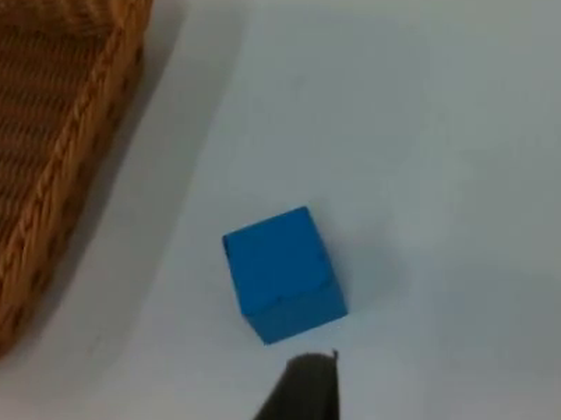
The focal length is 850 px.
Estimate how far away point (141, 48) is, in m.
0.575
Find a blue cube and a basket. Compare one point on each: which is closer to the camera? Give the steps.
Blue cube: at (281, 268), depth: about 44.6 cm
Basket: at (35, 25), depth: about 61.0 cm
Depths: 44.6 < 61.0
Closer to the camera: blue cube
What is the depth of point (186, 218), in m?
0.526
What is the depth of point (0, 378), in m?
0.490
